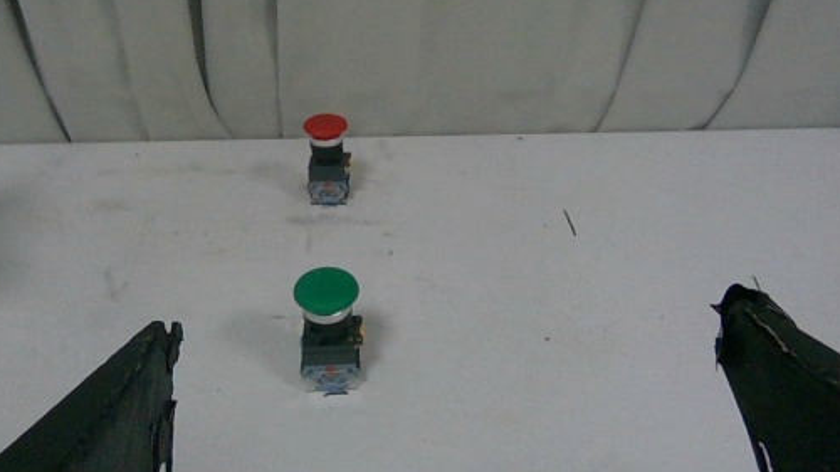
Work out how the tool tip must move in its own frame to touch the green-capped button at column 328, row 336. (Unit: inches)

1.3 to the left, then 8.4 down, then 8.7 forward

